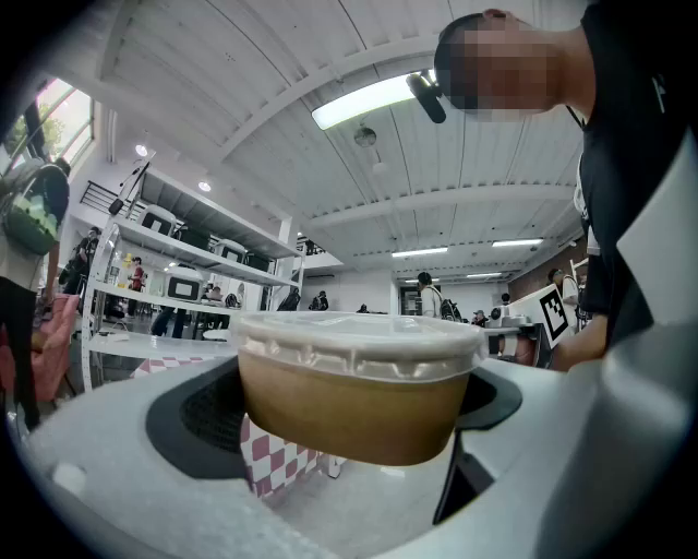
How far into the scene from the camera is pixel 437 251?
368.3 cm

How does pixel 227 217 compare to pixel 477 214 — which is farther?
pixel 477 214

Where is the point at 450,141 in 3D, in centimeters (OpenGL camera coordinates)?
(129.9, 176.0, -155.7)

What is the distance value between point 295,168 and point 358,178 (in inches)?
39.82

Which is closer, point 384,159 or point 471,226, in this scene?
point 384,159

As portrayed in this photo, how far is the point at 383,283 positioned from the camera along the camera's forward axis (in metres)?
6.359

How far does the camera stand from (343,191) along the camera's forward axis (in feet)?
8.935

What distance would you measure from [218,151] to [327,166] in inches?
61.56

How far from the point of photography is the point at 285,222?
303.6 centimetres

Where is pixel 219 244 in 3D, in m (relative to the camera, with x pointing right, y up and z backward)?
(-1.400, 0.361, -1.476)

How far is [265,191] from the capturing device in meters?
2.440

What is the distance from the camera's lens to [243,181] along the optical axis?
2059mm

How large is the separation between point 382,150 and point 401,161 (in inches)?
13.57

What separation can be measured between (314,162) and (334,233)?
2.167 meters

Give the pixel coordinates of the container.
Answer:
(356, 382)

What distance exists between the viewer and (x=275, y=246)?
2.153 metres

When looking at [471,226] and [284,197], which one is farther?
[471,226]

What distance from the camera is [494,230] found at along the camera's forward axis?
330.2 cm
